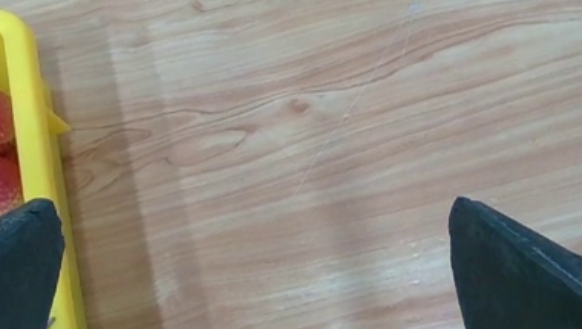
Which of the spot at <516, 241> and the spot at <346, 35> is at the greater distance from the camera?
the spot at <346, 35>
Is the spot at <187, 153> nearer than 30 inches to the camera or not?
yes
Along the viewing direction, how far away is the spot at <394, 162>?
approx. 13.1 inches
Find the distance between the spot at <440, 208> and the camera.
approx. 12.8 inches
i need the depth for the spot at <164, 224>
approx. 13.2 inches
In the actual world, the spot at <164, 224> is how far from the spot at <81, 167>?
approx. 2.2 inches
From this vantage point, how far off is the spot at <81, 167>?
approx. 13.6 inches
what is distance between the spot at <516, 241> and the spot at <394, 162>
approx. 8.6 inches
